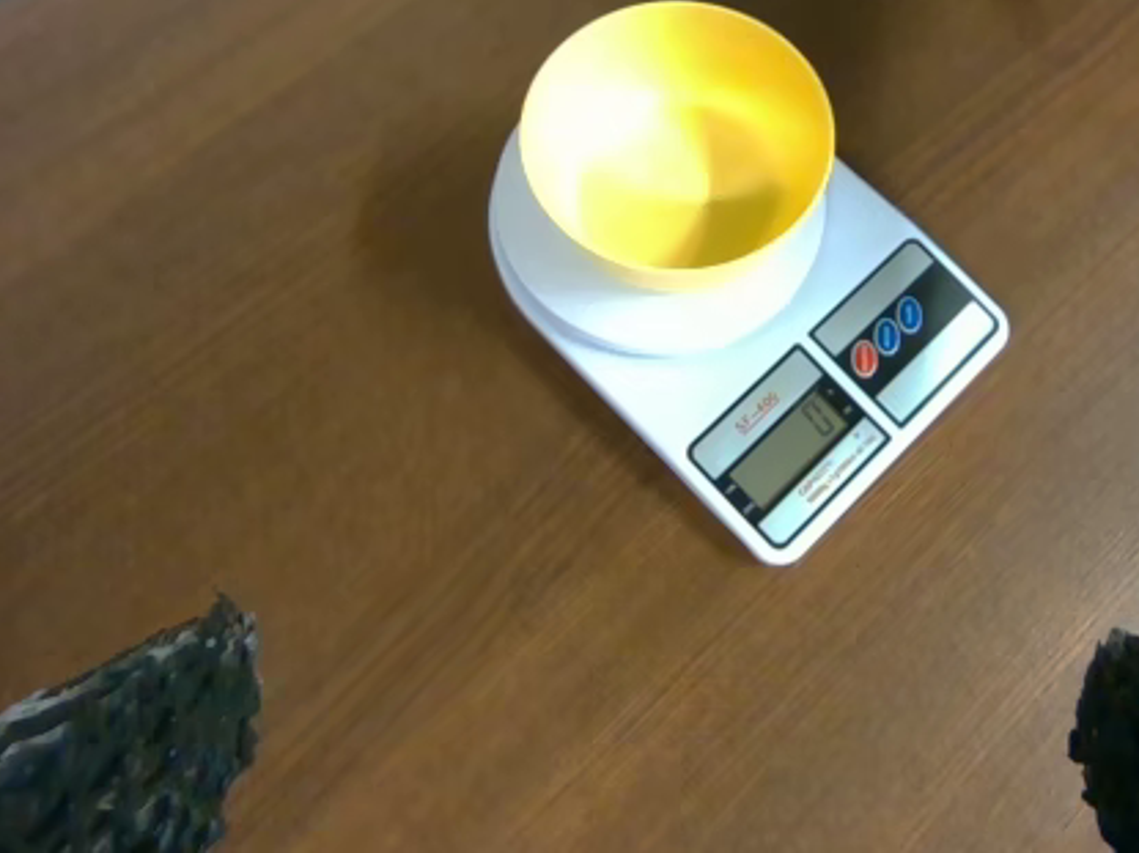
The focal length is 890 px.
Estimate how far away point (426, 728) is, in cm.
34.8
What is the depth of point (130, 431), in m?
0.39
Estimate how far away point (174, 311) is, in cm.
40.5
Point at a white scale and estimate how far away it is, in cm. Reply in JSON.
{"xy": [775, 377], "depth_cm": 37.4}
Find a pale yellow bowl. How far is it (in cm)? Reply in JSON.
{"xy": [676, 113], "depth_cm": 39.0}
